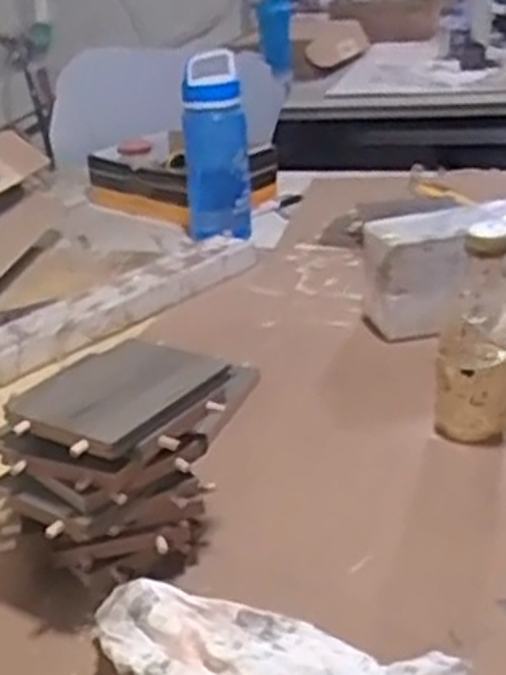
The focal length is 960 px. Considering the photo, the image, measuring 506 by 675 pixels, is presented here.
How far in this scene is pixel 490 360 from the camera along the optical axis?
97.8cm

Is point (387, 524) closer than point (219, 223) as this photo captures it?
Yes

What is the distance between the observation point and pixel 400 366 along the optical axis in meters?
1.147

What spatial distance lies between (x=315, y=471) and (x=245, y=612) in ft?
0.986

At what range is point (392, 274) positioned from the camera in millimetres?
1200

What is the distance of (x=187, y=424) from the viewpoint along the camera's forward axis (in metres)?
0.810

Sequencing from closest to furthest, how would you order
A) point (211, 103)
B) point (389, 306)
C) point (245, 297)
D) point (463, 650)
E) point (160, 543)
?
point (463, 650), point (160, 543), point (389, 306), point (245, 297), point (211, 103)

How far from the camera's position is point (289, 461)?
994mm

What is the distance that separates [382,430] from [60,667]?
1.472ft

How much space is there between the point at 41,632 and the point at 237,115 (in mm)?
1137

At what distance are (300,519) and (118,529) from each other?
0.205 meters

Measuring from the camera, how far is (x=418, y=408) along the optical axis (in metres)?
1.039

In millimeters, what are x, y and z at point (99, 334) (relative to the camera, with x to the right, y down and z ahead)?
(-207, -4, 1292)

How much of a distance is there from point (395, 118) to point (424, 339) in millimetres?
1697

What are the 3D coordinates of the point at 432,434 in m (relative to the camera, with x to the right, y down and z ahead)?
(0.185, 0.101, 1.003)

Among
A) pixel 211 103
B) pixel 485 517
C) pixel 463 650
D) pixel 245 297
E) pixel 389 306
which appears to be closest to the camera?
pixel 463 650

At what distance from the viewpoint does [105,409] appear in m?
0.764

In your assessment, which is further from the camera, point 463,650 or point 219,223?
point 219,223

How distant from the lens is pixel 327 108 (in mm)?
2823

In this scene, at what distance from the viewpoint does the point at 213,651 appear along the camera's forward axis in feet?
2.087

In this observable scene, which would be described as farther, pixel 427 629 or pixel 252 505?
pixel 252 505

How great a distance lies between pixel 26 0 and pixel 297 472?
169.3cm

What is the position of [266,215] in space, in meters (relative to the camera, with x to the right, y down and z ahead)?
(0.024, -0.231, 1.900)
